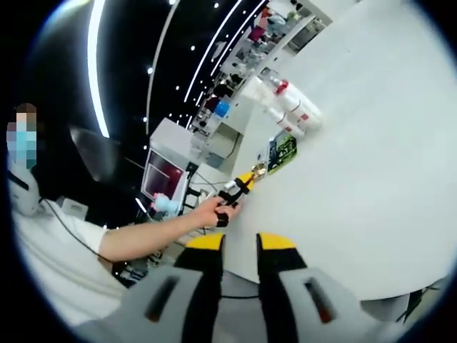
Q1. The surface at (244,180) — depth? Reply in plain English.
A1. Roughly 0.447 metres from the viewpoint.

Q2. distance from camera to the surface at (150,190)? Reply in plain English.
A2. It's 0.792 metres away.

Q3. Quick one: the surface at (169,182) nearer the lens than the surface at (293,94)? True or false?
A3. False.

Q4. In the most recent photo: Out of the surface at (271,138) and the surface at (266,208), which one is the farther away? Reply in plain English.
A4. The surface at (271,138).

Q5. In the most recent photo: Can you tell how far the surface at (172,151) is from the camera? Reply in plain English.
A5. The depth is 4.328 metres.

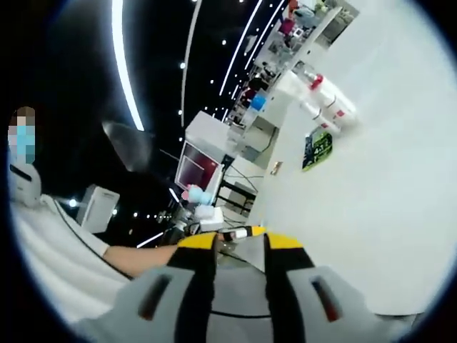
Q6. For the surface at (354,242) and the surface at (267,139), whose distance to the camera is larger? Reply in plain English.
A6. The surface at (267,139) is deeper.

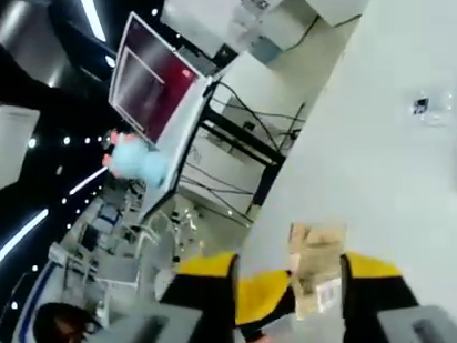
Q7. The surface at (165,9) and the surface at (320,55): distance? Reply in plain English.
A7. About 3.354 metres.

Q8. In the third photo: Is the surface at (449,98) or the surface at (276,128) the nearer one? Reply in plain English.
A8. That would be the surface at (449,98).

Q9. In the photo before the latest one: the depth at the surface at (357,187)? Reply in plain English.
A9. 0.188 metres.

